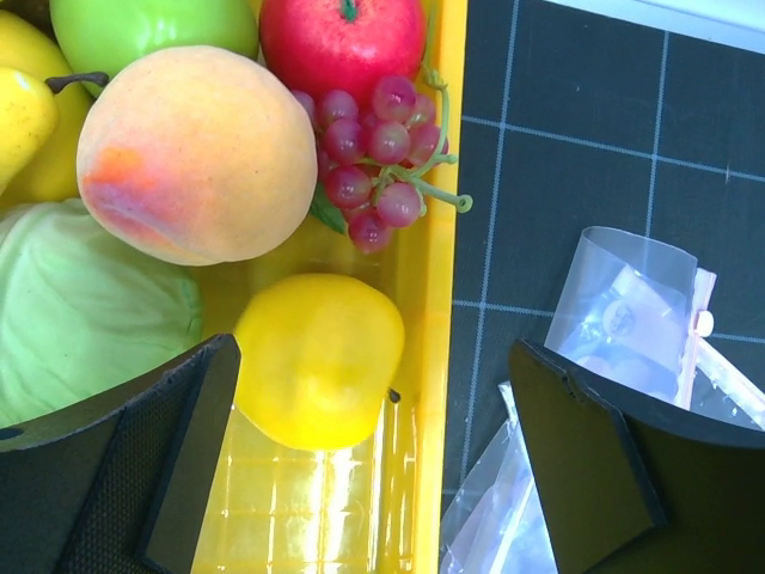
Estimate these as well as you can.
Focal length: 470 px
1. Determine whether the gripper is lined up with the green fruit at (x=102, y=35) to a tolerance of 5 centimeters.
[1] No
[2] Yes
1
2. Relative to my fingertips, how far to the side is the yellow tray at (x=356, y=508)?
Left by 1.1 centimeters.
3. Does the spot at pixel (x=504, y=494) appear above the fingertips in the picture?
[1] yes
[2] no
2
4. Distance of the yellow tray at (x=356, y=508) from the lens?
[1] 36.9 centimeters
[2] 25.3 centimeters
2
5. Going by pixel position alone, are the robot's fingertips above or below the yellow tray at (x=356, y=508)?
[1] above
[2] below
1
